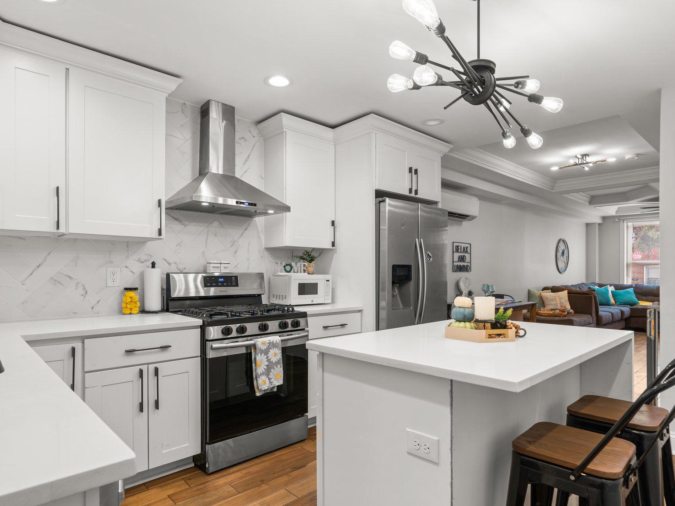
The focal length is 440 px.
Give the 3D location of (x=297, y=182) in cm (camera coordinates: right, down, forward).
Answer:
(-32, -57, 358)

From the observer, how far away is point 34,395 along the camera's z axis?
975 mm

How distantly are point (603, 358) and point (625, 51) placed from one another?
176 cm

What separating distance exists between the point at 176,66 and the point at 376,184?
65.6 inches

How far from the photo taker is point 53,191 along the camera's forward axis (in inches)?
94.6

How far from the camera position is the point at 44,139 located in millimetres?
2373

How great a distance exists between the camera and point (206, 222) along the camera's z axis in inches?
132

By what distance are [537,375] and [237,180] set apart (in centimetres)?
254

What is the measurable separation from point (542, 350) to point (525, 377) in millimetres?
481

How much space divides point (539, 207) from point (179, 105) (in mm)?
6625

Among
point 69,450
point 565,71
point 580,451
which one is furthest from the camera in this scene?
point 565,71

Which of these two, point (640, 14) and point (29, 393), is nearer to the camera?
point (29, 393)

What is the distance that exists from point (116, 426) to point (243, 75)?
221 cm

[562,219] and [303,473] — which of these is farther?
[562,219]

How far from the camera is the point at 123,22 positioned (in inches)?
88.9

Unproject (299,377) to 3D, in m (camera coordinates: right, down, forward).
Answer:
(-0.26, 0.87, 3.01)

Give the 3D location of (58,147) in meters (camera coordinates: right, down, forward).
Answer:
(-1.54, -0.58, 2.42)

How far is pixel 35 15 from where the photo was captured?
219 centimetres

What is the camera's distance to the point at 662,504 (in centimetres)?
150

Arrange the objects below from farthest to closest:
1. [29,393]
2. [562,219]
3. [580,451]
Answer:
[562,219] > [580,451] > [29,393]

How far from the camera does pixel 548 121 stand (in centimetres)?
365

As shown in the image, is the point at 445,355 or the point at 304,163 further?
the point at 304,163

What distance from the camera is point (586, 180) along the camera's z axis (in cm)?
666
